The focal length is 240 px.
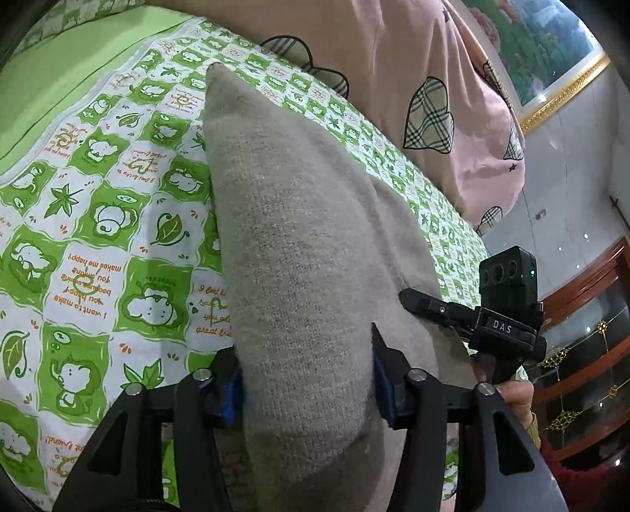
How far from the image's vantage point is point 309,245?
102mm

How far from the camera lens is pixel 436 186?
0.65m

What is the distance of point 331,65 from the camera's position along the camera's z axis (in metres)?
0.37

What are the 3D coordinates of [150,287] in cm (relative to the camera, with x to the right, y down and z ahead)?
(-9.0, 1.6, 11.1)

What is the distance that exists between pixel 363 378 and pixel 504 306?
19.9 cm

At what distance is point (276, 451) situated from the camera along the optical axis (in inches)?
2.62

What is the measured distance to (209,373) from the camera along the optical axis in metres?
0.07

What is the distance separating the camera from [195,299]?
127mm

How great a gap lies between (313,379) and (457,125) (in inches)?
27.54

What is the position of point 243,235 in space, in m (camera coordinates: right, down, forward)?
(-0.031, -0.009, 0.102)

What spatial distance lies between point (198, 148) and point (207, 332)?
15.2 cm

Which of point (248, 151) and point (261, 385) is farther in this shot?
point (248, 151)

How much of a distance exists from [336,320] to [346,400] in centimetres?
3.2

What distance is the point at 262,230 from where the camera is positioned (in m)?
0.10

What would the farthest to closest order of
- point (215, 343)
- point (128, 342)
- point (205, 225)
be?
point (205, 225)
point (215, 343)
point (128, 342)

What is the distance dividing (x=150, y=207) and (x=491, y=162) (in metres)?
0.92

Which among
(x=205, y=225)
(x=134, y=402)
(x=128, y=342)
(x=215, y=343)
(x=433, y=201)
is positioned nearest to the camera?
(x=134, y=402)

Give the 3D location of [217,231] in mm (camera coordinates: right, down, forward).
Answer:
(-68, -17, 159)

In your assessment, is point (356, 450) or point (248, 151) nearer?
point (356, 450)

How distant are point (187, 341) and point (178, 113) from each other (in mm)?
201

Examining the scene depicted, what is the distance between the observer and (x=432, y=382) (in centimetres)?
7.0

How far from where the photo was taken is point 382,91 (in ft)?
1.38

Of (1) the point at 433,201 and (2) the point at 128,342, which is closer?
(2) the point at 128,342
